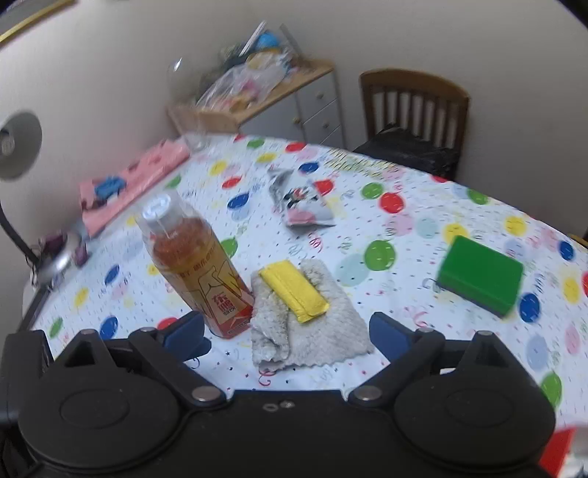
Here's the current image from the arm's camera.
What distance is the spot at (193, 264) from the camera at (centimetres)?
About 21.8 centimetres.
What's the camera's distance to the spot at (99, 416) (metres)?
About 0.043 metres from the camera.
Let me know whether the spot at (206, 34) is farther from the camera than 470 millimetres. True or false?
True
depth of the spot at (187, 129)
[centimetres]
About 62.3 centimetres.
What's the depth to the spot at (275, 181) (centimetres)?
40.4 centimetres or so.
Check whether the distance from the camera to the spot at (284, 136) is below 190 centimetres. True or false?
True
